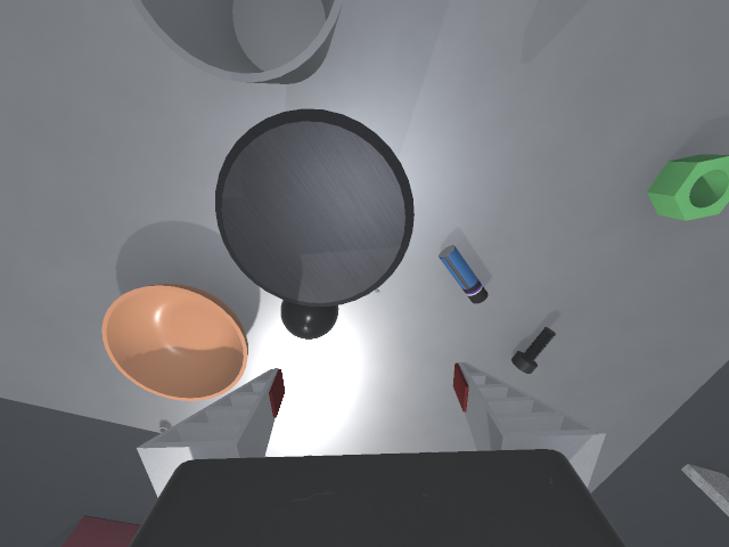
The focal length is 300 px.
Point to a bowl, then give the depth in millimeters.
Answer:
(175, 341), 250 millimeters

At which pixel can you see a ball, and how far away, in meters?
[308,319], 0.201 meters

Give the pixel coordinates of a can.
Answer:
(314,207)

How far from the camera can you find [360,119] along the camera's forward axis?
193mm

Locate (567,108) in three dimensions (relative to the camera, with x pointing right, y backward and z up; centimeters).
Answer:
(13.3, -19.4, 10.8)

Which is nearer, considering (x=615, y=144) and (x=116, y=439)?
(x=615, y=144)

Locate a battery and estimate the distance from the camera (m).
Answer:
[463,275], 0.222 m

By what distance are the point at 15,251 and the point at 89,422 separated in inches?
50.26

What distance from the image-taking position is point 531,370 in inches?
10.00

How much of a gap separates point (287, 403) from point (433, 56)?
302mm

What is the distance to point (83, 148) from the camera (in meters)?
0.195

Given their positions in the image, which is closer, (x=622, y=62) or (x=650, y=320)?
(x=622, y=62)

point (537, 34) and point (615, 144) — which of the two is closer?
point (537, 34)

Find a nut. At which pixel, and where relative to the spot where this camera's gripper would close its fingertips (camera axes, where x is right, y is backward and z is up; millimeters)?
(703, 193), offset (238, -75, 104)

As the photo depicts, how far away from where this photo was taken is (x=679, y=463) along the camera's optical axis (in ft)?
4.155

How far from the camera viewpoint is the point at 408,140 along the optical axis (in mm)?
199

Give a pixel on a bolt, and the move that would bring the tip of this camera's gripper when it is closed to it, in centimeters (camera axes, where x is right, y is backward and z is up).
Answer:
(532,351), offset (14.2, -11.9, -2.0)

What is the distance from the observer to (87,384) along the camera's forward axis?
271 mm

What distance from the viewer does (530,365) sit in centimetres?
25.2

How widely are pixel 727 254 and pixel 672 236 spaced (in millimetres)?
54

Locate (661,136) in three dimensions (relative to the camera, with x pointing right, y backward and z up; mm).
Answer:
(202, -202, 94)

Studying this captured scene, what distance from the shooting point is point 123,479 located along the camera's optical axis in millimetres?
1212

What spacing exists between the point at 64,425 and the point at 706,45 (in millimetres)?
1746
